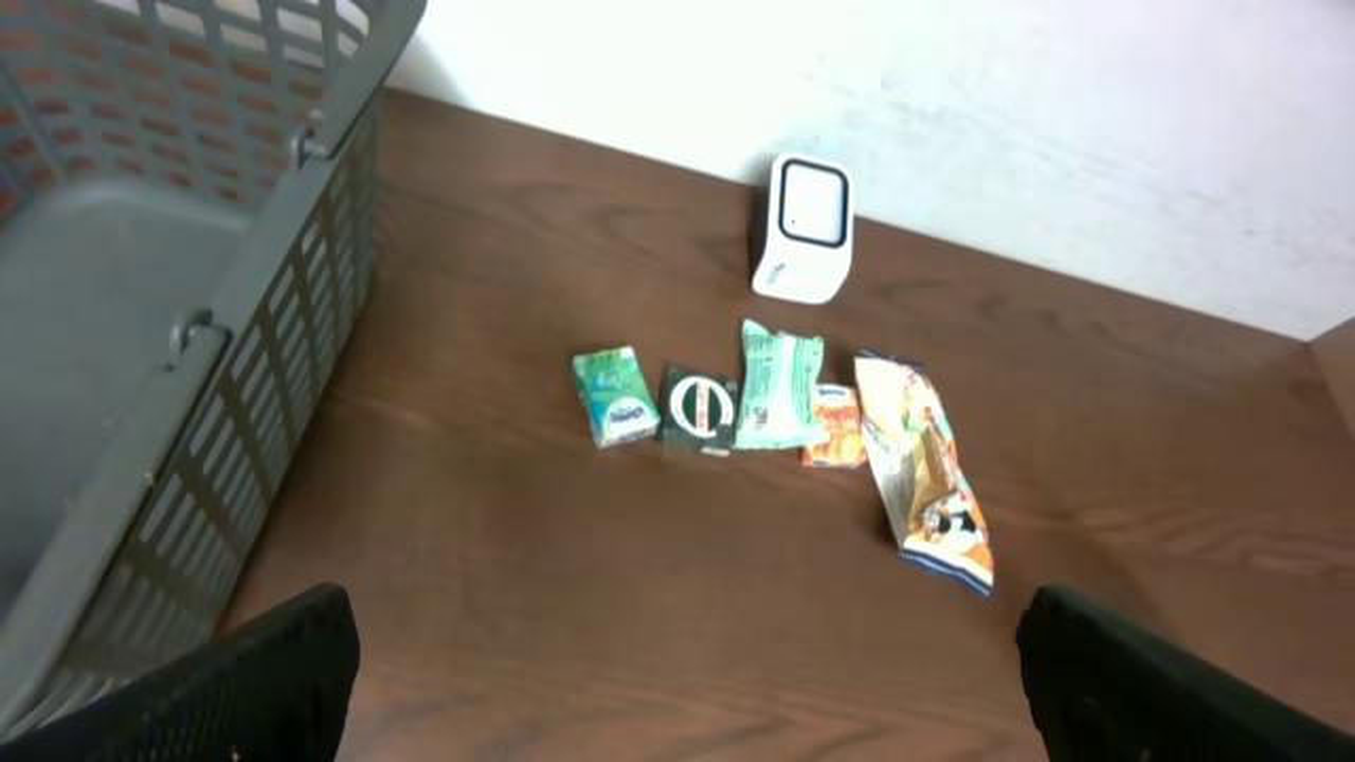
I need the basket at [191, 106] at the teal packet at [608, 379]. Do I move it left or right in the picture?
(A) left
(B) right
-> (B)
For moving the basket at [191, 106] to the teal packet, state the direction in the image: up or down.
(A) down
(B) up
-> (A)
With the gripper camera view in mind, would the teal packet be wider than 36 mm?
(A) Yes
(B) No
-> (A)
